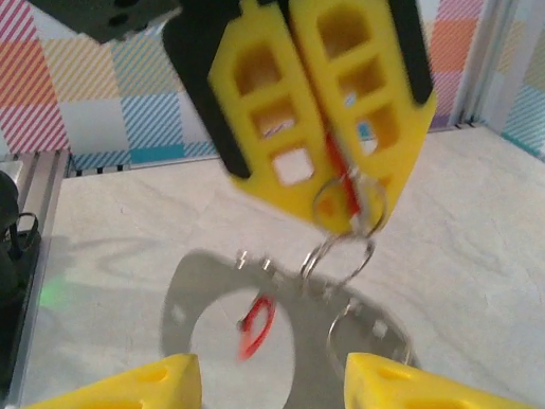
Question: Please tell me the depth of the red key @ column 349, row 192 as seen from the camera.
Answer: About 10.4 centimeters from the camera.

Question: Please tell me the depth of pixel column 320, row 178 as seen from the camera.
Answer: About 10.3 centimeters from the camera.

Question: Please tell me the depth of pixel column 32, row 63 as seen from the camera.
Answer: About 56.5 centimeters from the camera.

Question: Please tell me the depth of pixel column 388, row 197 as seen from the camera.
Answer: About 10.7 centimeters from the camera.

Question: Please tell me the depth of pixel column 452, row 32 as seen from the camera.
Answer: About 73.4 centimeters from the camera.

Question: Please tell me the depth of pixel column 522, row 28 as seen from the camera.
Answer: About 70.3 centimeters from the camera.

